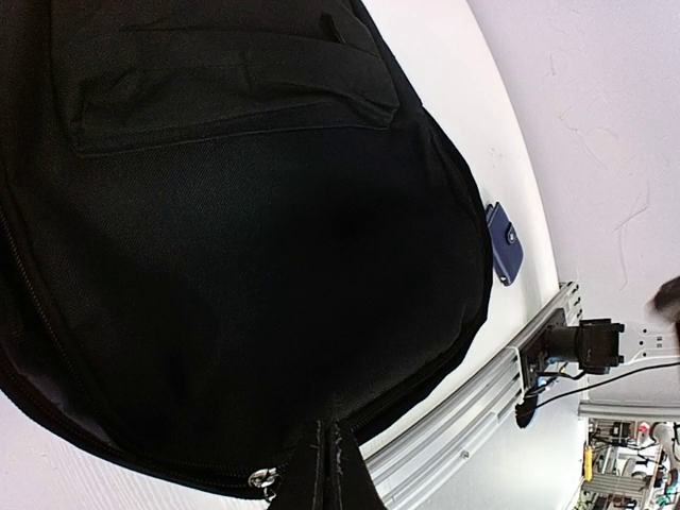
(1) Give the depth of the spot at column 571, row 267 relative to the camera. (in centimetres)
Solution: 64.5
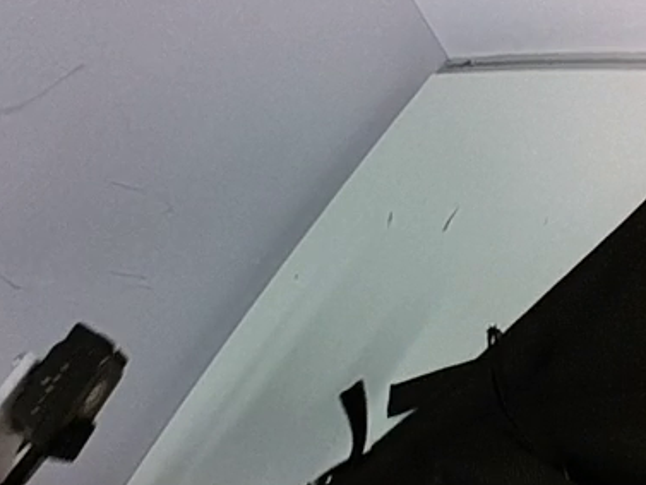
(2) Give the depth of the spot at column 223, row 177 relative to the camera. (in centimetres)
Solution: 53.1
